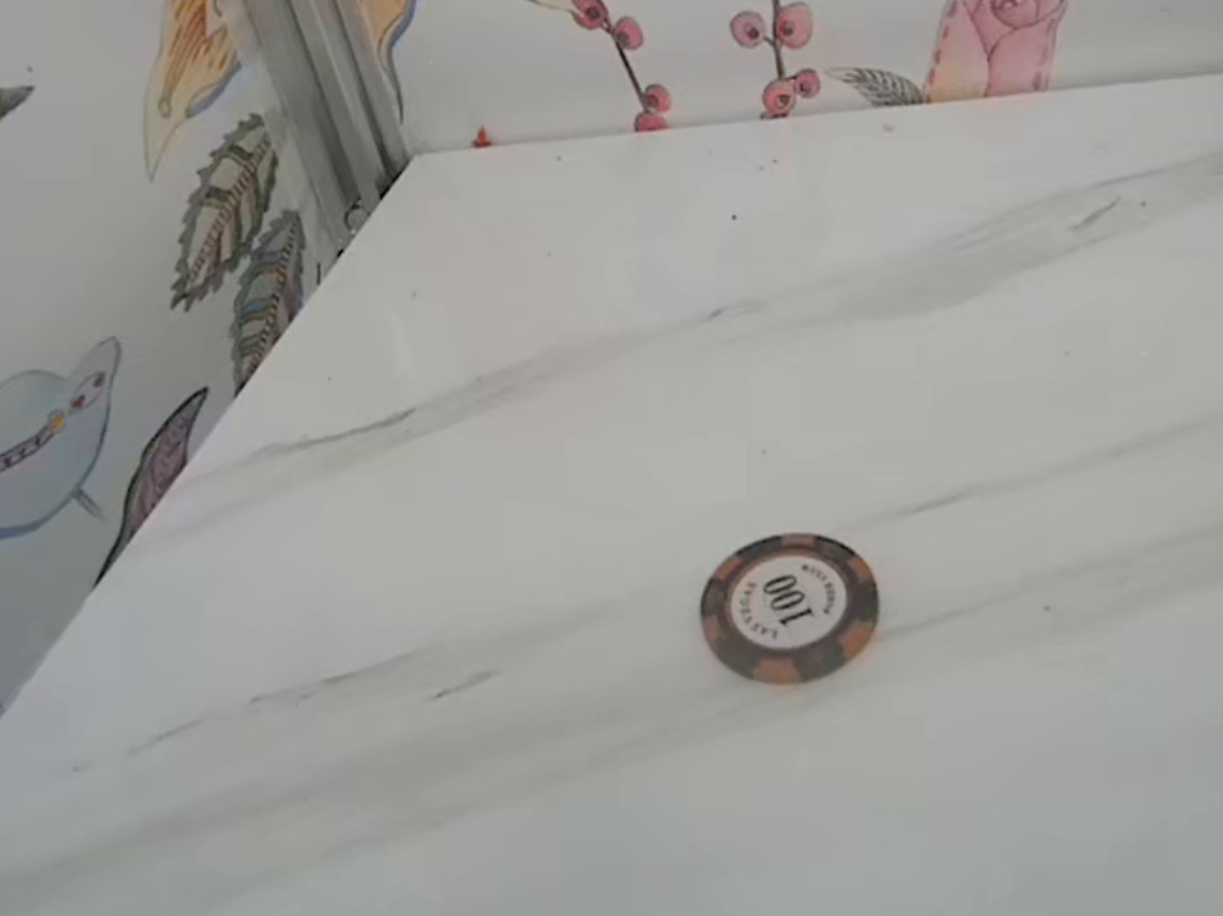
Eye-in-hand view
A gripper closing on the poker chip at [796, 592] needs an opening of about 0.040m.
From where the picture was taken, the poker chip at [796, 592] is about 0.293m away.
